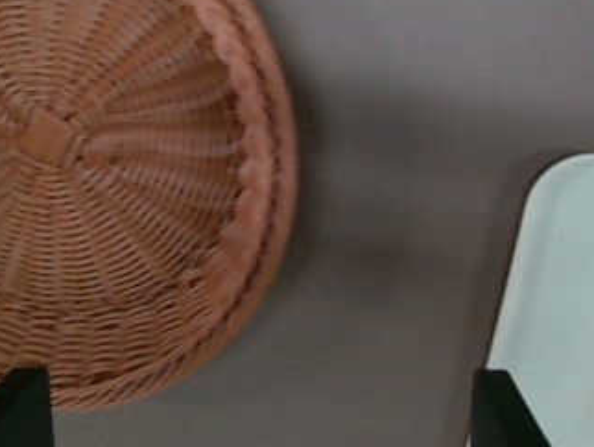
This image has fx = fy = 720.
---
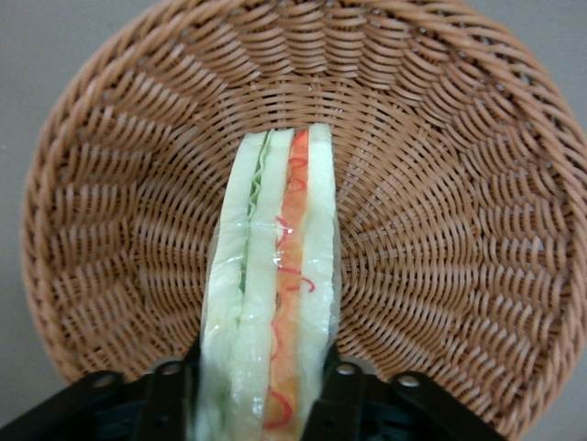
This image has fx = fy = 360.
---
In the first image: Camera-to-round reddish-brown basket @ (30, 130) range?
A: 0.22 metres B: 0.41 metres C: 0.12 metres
B
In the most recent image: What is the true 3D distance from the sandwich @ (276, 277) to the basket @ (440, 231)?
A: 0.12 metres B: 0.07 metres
A
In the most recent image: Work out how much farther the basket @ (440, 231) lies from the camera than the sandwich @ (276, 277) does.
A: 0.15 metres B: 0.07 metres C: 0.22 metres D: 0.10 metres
B
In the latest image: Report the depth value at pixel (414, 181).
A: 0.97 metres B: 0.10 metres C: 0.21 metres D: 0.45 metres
C
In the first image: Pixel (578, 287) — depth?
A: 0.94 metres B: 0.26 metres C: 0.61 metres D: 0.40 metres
D
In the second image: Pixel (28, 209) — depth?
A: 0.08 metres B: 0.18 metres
B
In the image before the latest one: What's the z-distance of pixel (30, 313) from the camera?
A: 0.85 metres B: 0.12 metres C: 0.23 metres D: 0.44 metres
D
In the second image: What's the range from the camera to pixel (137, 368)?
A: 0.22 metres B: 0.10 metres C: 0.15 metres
A
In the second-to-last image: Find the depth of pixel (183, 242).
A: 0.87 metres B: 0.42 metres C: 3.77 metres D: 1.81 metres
B
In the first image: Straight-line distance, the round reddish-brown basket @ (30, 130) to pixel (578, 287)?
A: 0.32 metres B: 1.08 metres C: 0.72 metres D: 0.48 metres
A
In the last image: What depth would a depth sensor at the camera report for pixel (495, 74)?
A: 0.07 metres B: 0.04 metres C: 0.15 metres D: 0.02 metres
C
